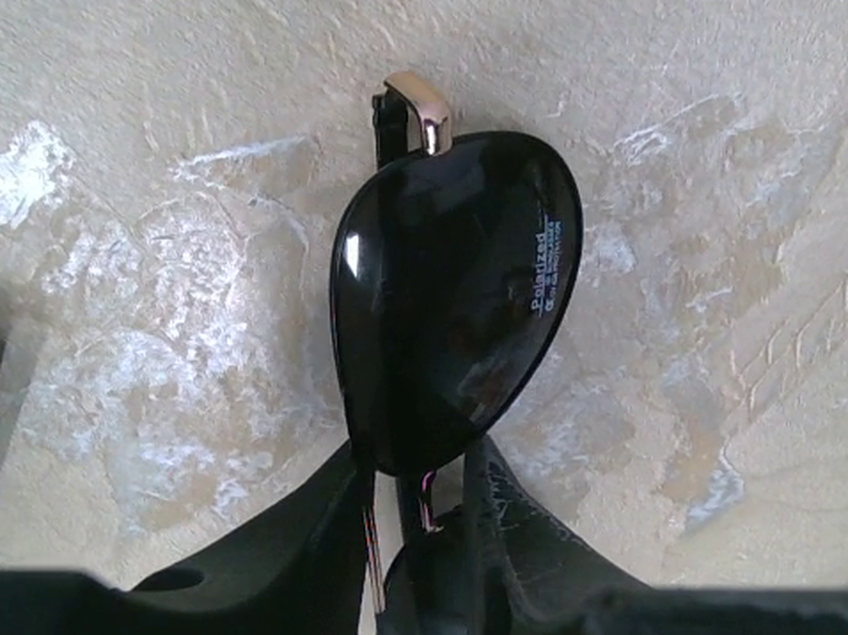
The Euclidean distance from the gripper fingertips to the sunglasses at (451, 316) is 39 millimeters.
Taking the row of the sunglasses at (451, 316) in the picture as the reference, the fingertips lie below it.
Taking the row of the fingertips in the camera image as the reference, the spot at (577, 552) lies below it.
